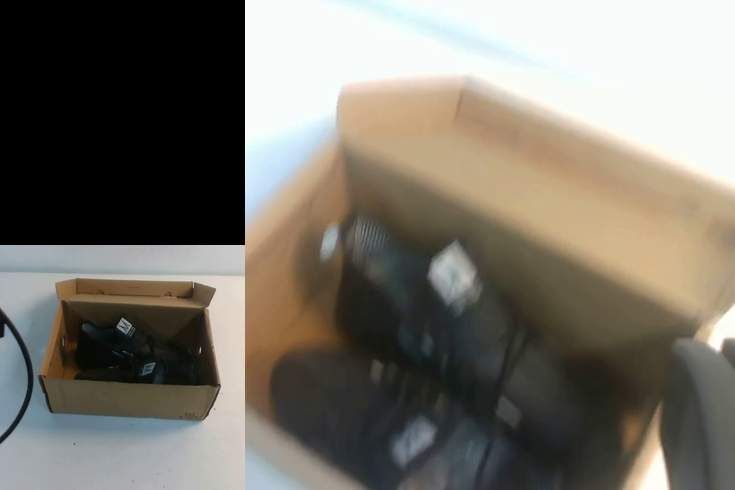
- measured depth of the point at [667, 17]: 66 centimetres
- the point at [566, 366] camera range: 55 centimetres
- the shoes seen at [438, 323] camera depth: 52 centimetres
